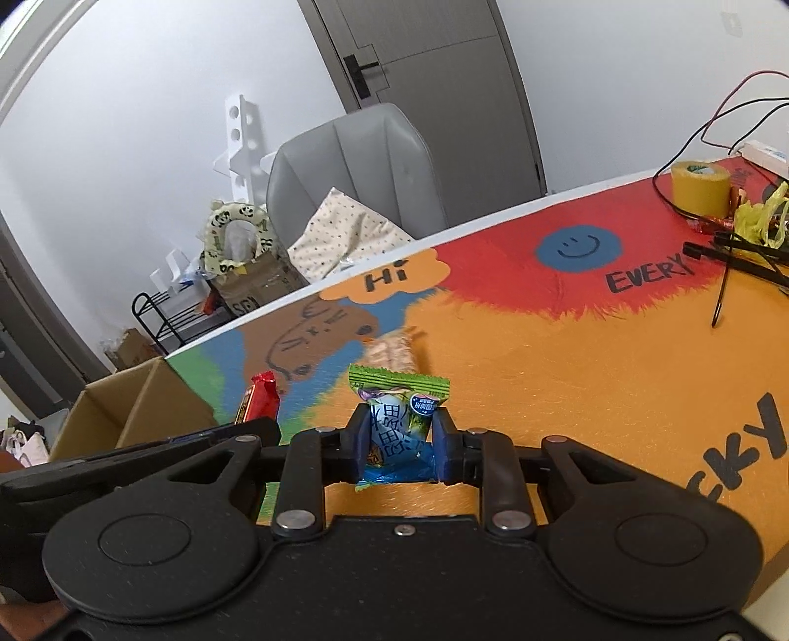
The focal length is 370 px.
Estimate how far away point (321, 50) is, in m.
1.304
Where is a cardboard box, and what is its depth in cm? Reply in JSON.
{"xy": [143, 404], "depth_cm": 22.0}
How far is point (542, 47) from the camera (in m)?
1.085
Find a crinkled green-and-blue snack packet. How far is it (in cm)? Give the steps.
Position in the image: (404, 401)
Edges: (385, 483), (400, 372)
Span in the image = sqrt((400 - 385)^2 + (483 - 372)^2) = 112 px
Actual span: about 4.5 cm
Depth = focal length * actual span / span in the image = 370 * 4.5 / 112 = 14.9 cm
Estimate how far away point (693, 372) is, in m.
0.192
